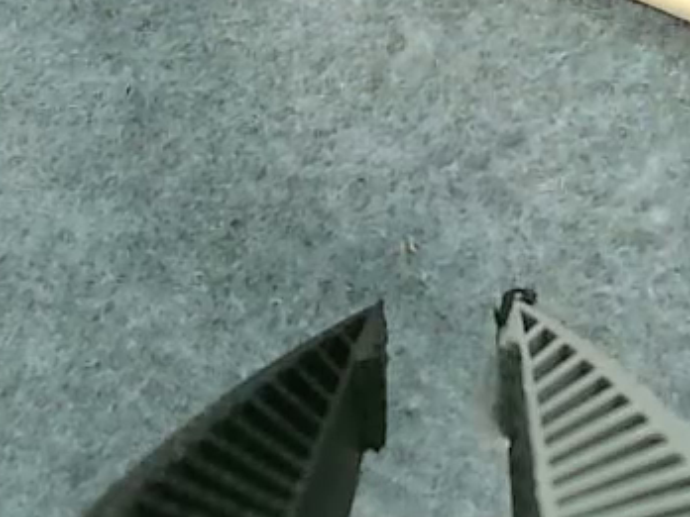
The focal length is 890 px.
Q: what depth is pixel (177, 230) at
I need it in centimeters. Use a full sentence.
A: The distance from the camera to pixel (177, 230) is 19.3cm.
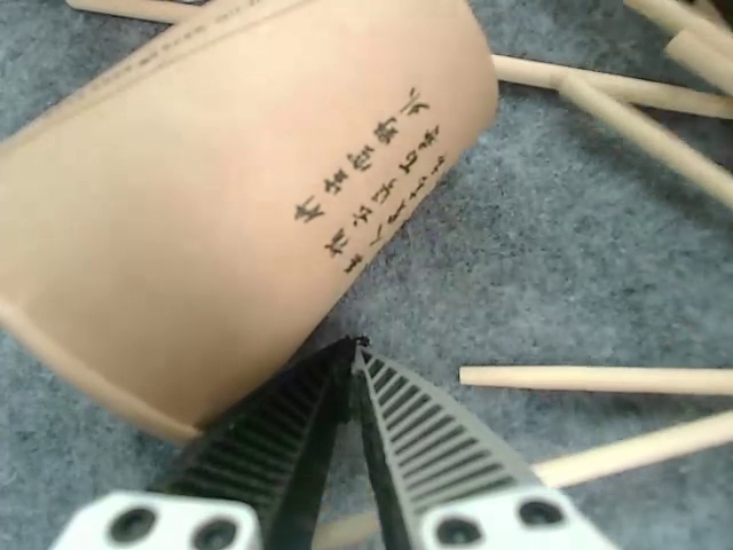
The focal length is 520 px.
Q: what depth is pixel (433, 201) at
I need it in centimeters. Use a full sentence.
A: The distance from the camera to pixel (433, 201) is 13.7cm.
